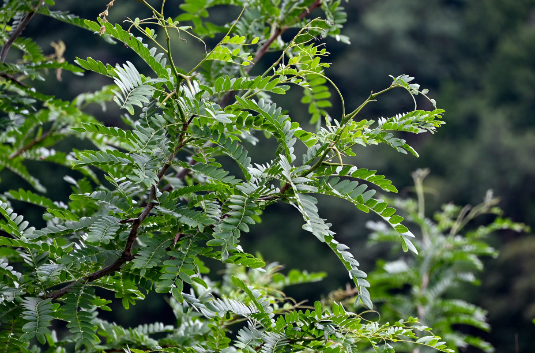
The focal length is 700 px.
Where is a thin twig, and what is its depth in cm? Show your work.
Position in the image: (133, 231)
Opposite edges: (55, 298), (192, 117)
Span in the image = √((192 − 55)² + (298 − 117)²) = 227 px
Real span ≈ 34.0 cm
Distance from the camera = focal length × real span / span in the image = 700 × 34.0 / 227 = 104.8 cm
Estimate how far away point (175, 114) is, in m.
1.017
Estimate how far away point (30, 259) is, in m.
1.106
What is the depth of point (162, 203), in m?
1.030
